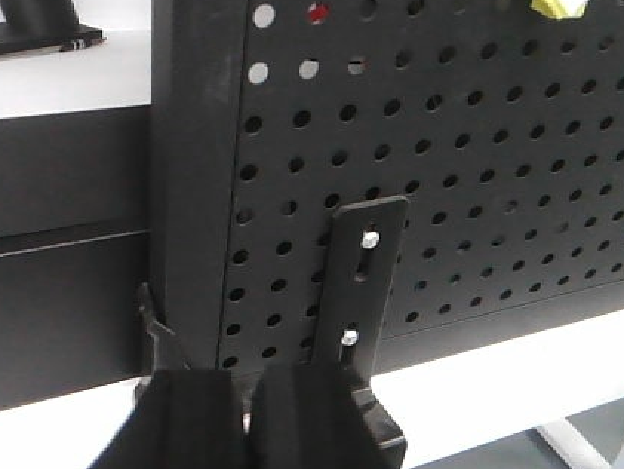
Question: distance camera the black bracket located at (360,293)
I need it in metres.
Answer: about 0.270 m

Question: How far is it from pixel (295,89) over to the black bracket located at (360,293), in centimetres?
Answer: about 8.8 cm

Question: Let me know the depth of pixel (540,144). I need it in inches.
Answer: about 10.8 in

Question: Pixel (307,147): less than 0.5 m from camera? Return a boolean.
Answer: true

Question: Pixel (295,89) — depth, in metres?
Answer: about 0.213 m

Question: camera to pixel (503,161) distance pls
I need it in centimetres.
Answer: about 27.0 cm

